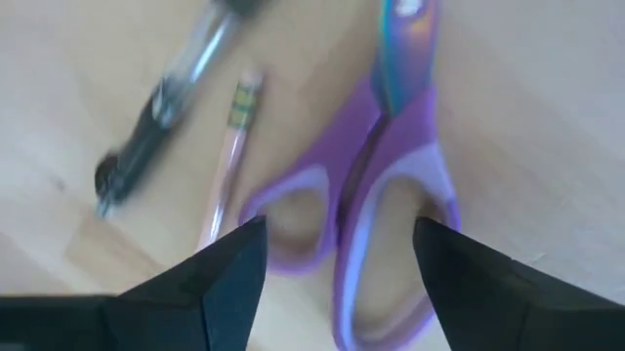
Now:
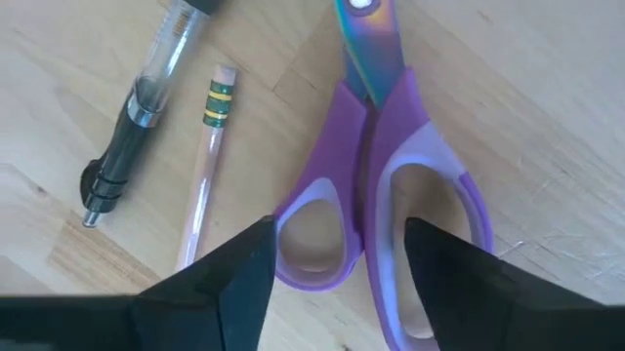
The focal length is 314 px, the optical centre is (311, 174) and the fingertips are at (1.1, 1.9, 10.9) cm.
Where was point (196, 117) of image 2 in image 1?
[221, 118]
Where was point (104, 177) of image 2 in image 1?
[121, 171]
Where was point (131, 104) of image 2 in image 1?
[155, 102]
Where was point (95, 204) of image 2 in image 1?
[108, 197]
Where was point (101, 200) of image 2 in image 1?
[115, 193]
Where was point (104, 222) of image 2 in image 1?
[118, 216]
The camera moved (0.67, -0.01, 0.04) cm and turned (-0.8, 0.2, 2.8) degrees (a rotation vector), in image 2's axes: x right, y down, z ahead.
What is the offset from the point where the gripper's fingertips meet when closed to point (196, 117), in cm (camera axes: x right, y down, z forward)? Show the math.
Match in image 1: (221, 118)
Lens distortion: small
Corrected for the turn = (221, 118) rotated by (0.8, -0.2, -2.8) degrees = (217, 118)
Disparity in x = 217 - 196 = 21 px
Pixels from centre = 217 - 311 = -94 px
Depth = (focal length · move right - pixels from centre · move ahead) / disparity = (314 · 0.67 - (-94) · 0.04) / 21 = (210.38 - (-3.76)) / 21 = 214.14 / 21 = 10.2 cm
Right of the camera = (x - centre x) · depth / focal length = (196 - 311) · 10.2 / 314 = -3.7 cm
Down from the camera = (y - centre y) · depth / focal length = (117 - 174) · 10.2 / 314 = -1.9 cm
From the fingertips = (right, down, depth) - fingertips = (-3.7, -1.9, 10.2) - (1.1, 1.9, 10.9) = (-4.8, -3.8, -0.7) cm
Between the fingers? no
